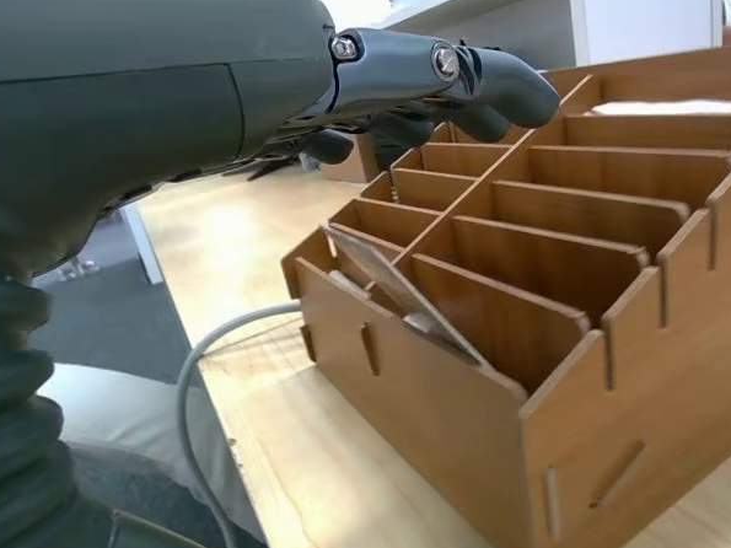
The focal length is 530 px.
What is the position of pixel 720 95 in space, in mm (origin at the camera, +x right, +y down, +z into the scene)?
(143, -72, 201)

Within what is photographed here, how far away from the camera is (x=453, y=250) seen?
0.763ft

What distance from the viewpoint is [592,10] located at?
0.48 meters

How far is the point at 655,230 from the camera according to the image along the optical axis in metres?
0.17

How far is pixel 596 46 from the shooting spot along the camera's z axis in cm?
48.9

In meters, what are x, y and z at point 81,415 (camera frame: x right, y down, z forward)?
(-0.426, 0.215, 0.836)

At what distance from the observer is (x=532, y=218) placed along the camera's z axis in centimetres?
21.7

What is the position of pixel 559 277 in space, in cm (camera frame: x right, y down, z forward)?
(6.8, 0.1, 18.2)

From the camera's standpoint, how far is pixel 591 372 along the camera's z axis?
0.466 feet

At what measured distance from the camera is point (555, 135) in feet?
0.81

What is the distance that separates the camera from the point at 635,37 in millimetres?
506

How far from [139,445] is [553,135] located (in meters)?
0.83

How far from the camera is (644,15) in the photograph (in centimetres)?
50.2
